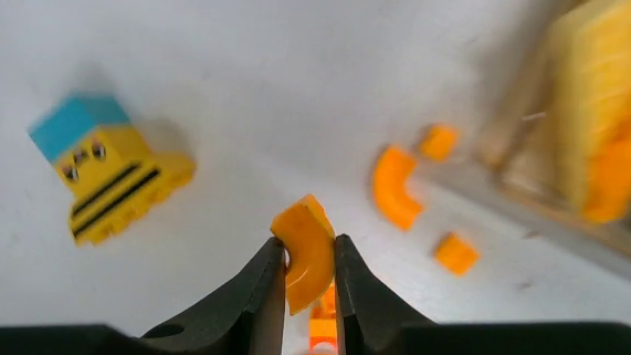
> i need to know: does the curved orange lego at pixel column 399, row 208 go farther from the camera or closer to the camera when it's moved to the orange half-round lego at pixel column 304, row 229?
closer
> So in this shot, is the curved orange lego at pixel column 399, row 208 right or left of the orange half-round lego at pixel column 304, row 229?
right
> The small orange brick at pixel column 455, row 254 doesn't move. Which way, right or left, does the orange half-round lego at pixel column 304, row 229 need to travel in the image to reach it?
right
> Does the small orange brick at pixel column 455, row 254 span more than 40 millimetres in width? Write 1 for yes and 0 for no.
0
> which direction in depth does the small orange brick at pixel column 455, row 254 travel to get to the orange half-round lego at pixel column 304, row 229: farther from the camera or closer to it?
closer
